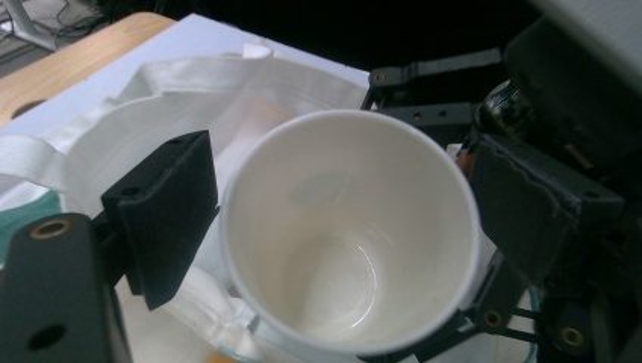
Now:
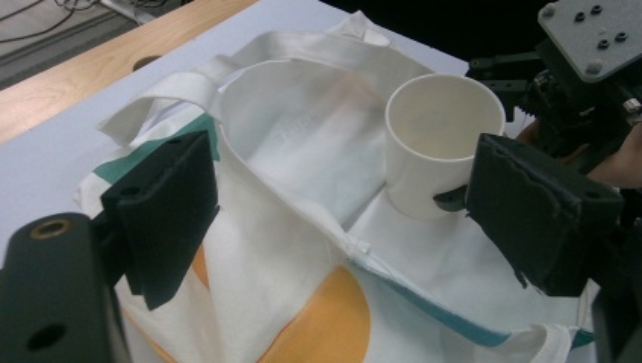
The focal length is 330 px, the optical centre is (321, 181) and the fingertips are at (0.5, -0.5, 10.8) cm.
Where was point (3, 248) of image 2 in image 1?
out of view
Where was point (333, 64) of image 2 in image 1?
[210, 89]
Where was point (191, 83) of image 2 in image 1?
[10, 151]
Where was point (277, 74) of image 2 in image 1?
[153, 112]
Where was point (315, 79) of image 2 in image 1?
[203, 107]
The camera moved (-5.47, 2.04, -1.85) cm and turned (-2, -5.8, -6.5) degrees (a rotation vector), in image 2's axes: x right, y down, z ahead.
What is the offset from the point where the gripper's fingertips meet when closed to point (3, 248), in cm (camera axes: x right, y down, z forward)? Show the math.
Match in image 1: out of view, so can't triangulate
Depth ≈ 23.2 cm
Right of the camera ≈ -22.5 cm
Down from the camera ≈ 4.8 cm
From the fingertips = (right, down, depth) − fingertips = (-22.5, 4.8, 23.2) − (0.5, -0.5, 10.8) = (-23.0, 5.3, 12.4) cm
Is that point where the fingertips would close? no
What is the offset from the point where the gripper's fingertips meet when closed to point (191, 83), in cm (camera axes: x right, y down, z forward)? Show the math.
Match in image 1: (10, 151)
Lens distortion: small
With the camera's turn undone = (10, 151) rotated by (2, 5.8, 6.5) degrees = (72, 112)
Shift in x = 72 − 191 = -119 px
Pixels from centre = 72 − 321 = -249 px
Depth = (focal length × move right − pixels from centre × move ahead) ÷ shift = (330 × (-5.47) − (-249) × (-1.85)) ÷ (-119) = (-1805.1 − 460.65) ÷ (-119) = -2265.75 ÷ (-119) = 19.0 cm
Right of the camera = (x − centre x) × depth ÷ focal length = (191 − 321) × 19.0 ÷ 330 = -7.5 cm
Down from the camera = (y − centre y) × depth ÷ focal length = (83 − 181) × 19.0 ÷ 330 = -5.6 cm
From the fingertips = (right, down, depth) − fingertips = (-7.5, -5.6, 19.0) − (0.5, -0.5, 10.8) = (-8.0, -5.1, 8.2) cm
Is that point where the fingertips would close? no
